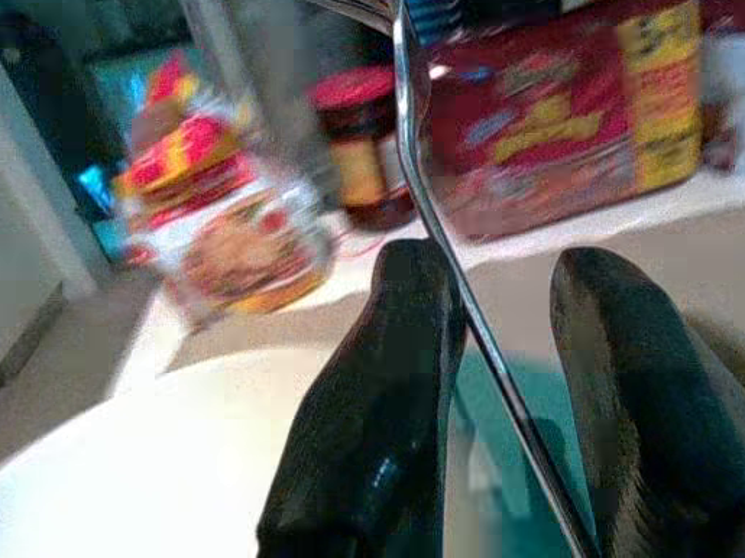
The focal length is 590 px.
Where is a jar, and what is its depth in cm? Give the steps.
Position in the image: (355, 101)
Opposite edges: (350, 71), (375, 231)
Size in pixels = sqrt((375 - 350)^2 + (231 - 71)^2) = 162 px
Real size ≈ 11.7 cm
Depth = focal length * real size / size in pixels = 590 * 11.7 / 162 = 42.6 cm
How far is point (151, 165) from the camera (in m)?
0.327
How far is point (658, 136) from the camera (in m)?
0.391
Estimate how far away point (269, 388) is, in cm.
20.5
